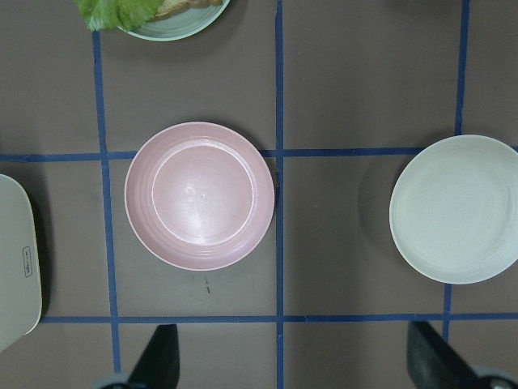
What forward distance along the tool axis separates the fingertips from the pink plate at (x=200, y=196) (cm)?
Roughly 37.0 centimeters ahead of the tips.

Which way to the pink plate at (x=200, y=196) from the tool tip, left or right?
The pink plate at (x=200, y=196)? left.

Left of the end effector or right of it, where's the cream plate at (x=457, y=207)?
Right, as far as I can tell.

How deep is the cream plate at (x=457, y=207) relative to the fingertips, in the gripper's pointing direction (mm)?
362 millimeters in the pointing direction.

